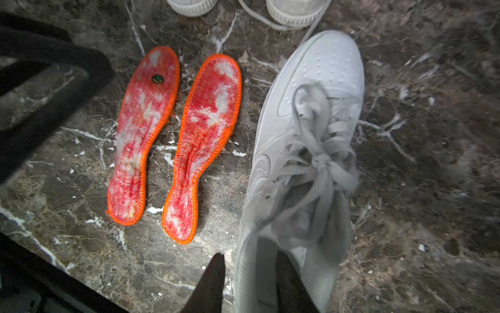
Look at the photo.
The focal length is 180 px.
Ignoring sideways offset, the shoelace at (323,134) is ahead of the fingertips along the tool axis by 7.0 cm.
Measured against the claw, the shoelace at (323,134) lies right.
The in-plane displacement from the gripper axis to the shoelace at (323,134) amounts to 5.9 cm right and 4.4 cm up.
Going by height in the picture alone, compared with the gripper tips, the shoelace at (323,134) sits higher.
